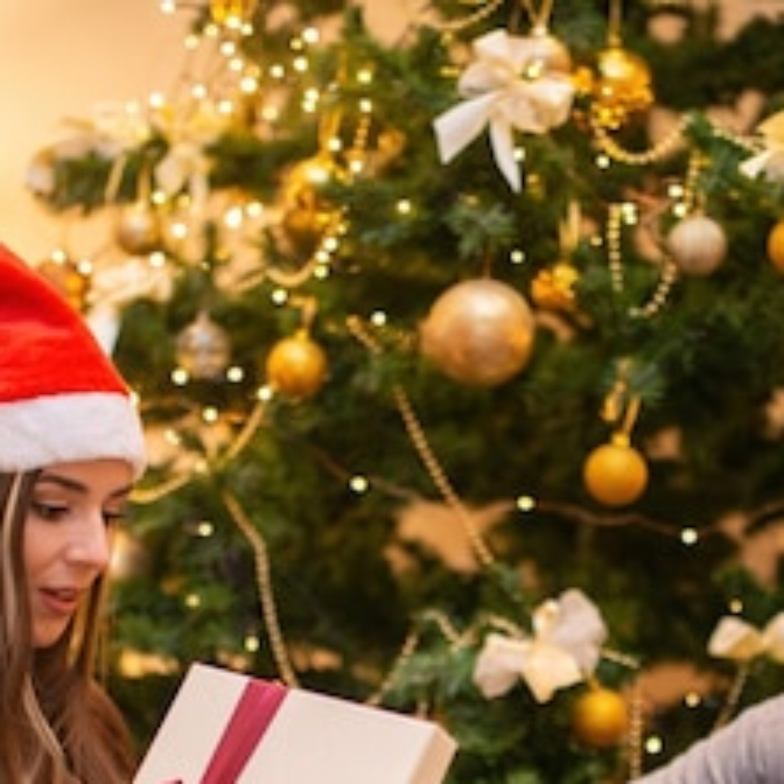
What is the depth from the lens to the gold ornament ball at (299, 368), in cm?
293.9
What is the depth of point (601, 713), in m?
2.828
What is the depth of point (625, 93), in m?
2.916
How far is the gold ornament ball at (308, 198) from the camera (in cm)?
302.9
